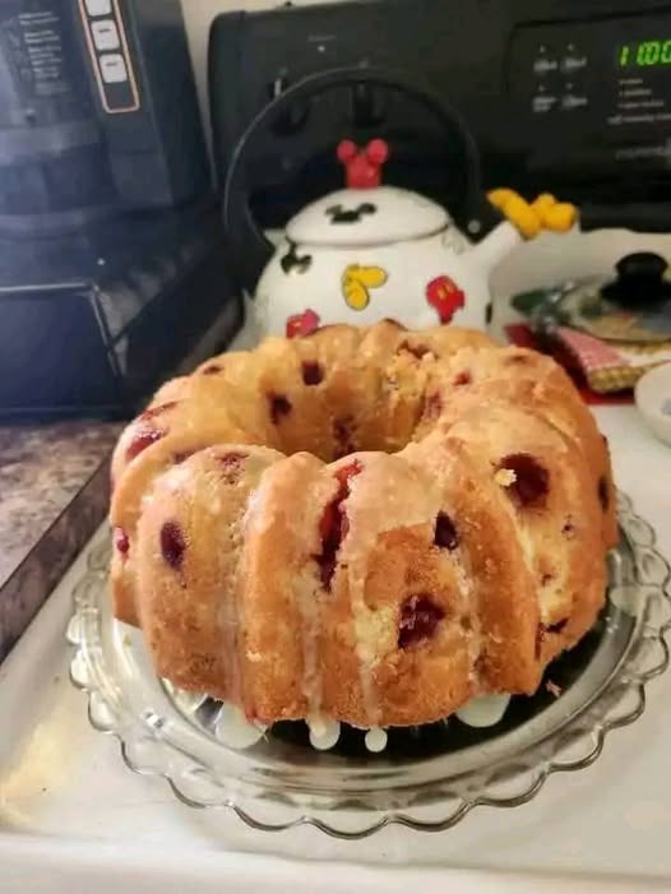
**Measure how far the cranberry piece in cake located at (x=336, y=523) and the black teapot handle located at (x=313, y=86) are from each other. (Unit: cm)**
I'd say 38.1 centimetres.

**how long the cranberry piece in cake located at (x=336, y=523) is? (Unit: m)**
It comes to about 0.063 metres.

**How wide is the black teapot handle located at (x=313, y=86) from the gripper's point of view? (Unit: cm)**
About 17.8 centimetres.

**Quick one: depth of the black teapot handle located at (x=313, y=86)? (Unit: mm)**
I'd say 964 millimetres.

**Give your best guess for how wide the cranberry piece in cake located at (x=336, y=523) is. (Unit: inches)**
Roughly 0.6 inches.

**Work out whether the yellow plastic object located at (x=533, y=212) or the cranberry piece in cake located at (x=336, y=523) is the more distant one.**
The yellow plastic object lies farther out.

